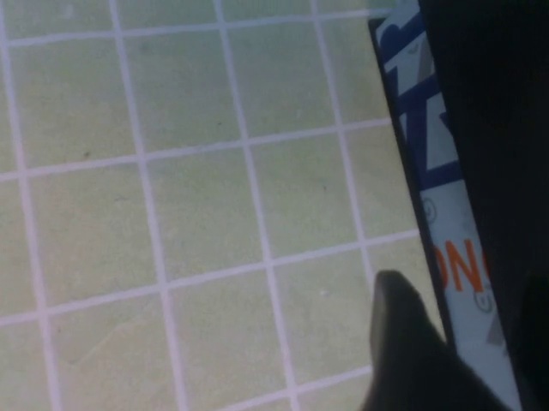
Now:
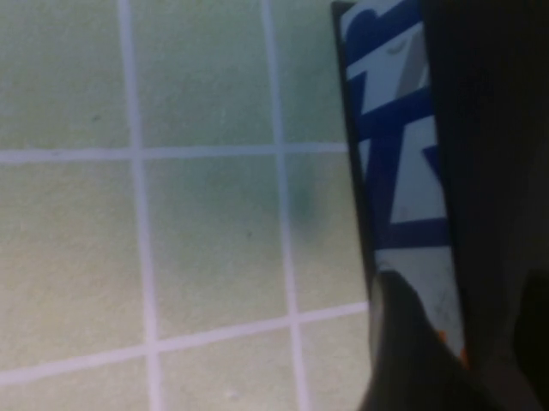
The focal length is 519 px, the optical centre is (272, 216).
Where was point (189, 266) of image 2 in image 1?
[287, 212]
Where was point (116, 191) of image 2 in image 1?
[236, 168]
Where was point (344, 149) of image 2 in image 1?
[388, 122]
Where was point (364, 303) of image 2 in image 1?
[416, 230]
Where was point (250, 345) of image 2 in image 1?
[333, 261]
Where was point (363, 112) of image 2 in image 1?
[399, 95]
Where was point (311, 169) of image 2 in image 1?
[365, 139]
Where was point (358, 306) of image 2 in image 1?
[411, 232]
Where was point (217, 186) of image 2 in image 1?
[299, 158]
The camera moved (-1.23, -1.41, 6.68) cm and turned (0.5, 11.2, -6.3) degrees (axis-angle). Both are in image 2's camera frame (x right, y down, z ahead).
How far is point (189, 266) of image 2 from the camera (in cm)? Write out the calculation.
In image 1: (287, 212)
Lens distortion: small
Without the rotation = (287, 212) rotated by (-0.5, -11.2, 6.3) degrees = (185, 213)
Parallax in y = 213 - 266 = -53 px
Pixels from centre = 213 - 216 = -3 px
Depth = (focal length × move down - pixels from centre × move ahead) / parallax = (519 × (-1.41) - (-3) × 6.68) / (-53) = (-731.79 - (-20.04)) / (-53) = -711.75 / (-53) = 13.4 cm
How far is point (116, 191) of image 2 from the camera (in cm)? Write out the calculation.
In image 1: (236, 168)
Lens distortion: small
Without the rotation = (236, 168) rotated by (-0.5, -11.2, 6.3) degrees = (137, 162)
Parallax in y = 162 - 191 = -29 px
Pixels from centre = 162 - 216 = -54 px
Depth = (focal length × move down - pixels from centre × move ahead) / parallax = (519 × (-1.41) - (-54) × 6.68) / (-29) = (-731.79 - (-360.72)) / (-29) = -371.07 / (-29) = 12.8 cm
